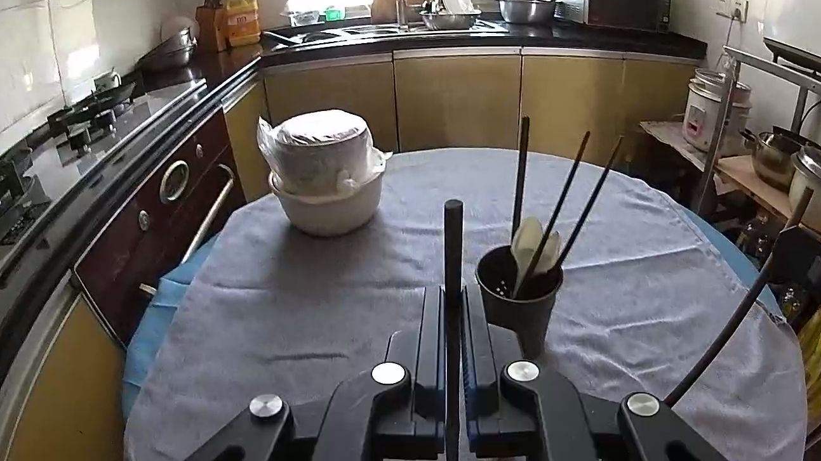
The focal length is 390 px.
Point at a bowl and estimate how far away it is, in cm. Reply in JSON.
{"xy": [313, 215], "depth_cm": 52.3}
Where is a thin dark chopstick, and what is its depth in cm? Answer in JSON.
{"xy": [540, 258], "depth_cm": 35.7}
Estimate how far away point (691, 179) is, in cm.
147.4
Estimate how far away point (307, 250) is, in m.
0.532
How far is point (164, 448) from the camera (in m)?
0.249
